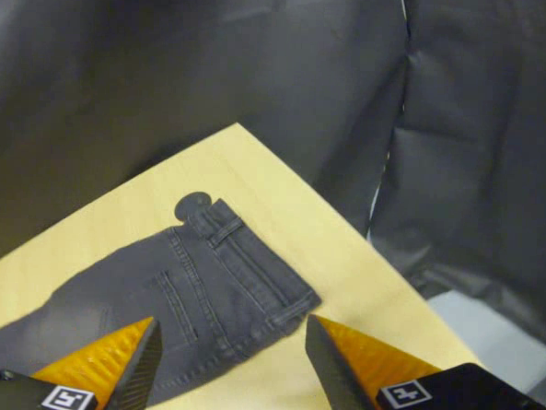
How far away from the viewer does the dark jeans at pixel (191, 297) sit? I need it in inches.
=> Approximately 10.8 inches
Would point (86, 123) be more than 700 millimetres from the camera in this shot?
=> No
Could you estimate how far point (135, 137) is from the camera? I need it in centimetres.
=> Approximately 39.9 centimetres
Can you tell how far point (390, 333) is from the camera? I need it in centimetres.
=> Approximately 22.7 centimetres
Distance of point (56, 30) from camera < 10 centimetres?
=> No
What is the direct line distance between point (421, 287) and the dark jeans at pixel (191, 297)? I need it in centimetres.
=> Approximately 88.8 centimetres
